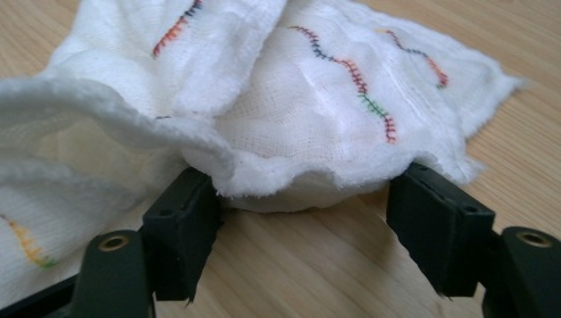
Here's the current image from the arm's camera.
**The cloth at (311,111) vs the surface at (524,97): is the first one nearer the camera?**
Yes

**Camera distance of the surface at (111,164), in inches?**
3.3 inches

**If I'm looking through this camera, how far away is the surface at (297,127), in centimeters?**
9.1 centimeters

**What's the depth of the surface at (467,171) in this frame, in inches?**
4.0 inches

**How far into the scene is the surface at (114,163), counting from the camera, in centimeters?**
8.5 centimeters

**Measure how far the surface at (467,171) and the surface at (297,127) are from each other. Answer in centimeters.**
6.4 centimeters

